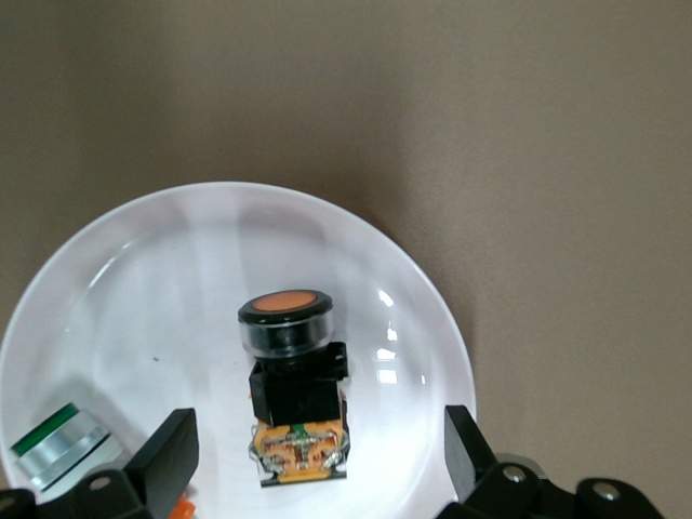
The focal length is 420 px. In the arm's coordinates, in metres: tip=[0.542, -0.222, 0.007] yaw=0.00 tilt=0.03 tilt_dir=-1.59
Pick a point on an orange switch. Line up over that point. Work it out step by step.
Orange switch: at (291, 373)
Where the gripper would land: (321, 413)
Error right in the image ≈ -0.009 m
Error up in the image ≈ 0.021 m
Image right, in the arm's axes = (cos(yaw), sin(yaw)) = (cos(0.00), sin(0.00)) = (1.000, 0.000)
Image up, in the arm's axes = (-sin(yaw), cos(yaw)) = (0.000, 1.000)
Move = error right × image right + error up × image up = -0.009 × (1.000, 0.000) + 0.021 × (0.000, 1.000) = (-0.009, 0.021) m
Goal = tip + move = (0.542, -0.222) + (-0.009, 0.021) = (0.533, -0.201) m
Distance to move = √((-0.009)² + 0.021²) = 0.023 m
Lined up before moving (within 0.02 m)? 0.023 ≥ 0.02, so no
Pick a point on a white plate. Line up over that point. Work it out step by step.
White plate: at (162, 270)
Where the gripper would land: (321, 413)
Error right in the image ≈ -0.062 m
Error up in the image ≈ 0.056 m
Image right, in the arm's axes = (cos(yaw), sin(yaw)) = (cos(0.00), sin(0.00)) = (1.000, 0.000)
Image up, in the arm's axes = (-sin(yaw), cos(yaw)) = (0.000, 1.000)
Move = error right × image right + error up × image up = -0.062 × (1.000, 0.000) + 0.056 × (0.000, 1.000) = (-0.062, 0.056) m
Goal = tip + move = (0.542, -0.222) + (-0.062, 0.056) = (0.480, -0.166) m
Distance to move = √((-0.062)² + 0.056²) = 0.084 m
Lined up before moving (within 0.02 m)? 0.084 ≥ 0.02, so no
